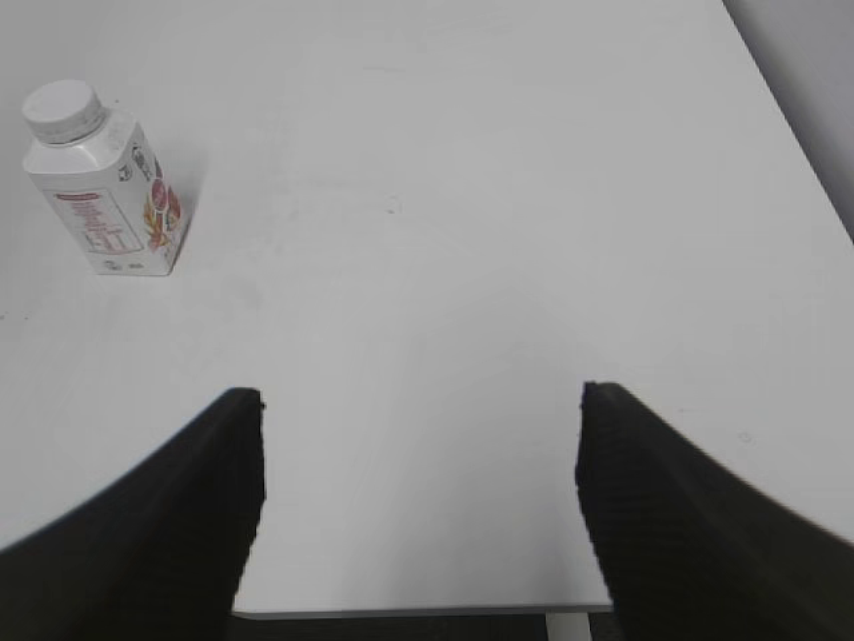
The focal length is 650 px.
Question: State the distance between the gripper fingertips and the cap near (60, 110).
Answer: The gap is 33.7 centimetres.

